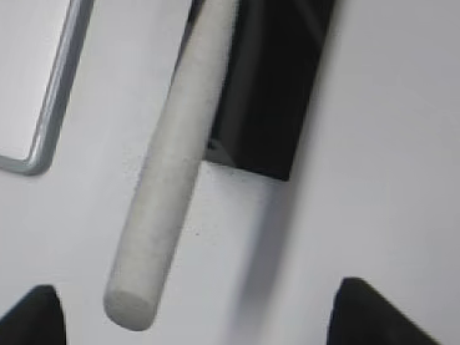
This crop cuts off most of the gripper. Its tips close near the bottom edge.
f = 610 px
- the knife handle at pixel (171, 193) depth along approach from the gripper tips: 84 millimetres
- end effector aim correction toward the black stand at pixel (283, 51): Right by 52 millimetres, then up by 9 millimetres
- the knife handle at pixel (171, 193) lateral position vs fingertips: Left by 7 millimetres
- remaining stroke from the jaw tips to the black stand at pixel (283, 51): 242 millimetres
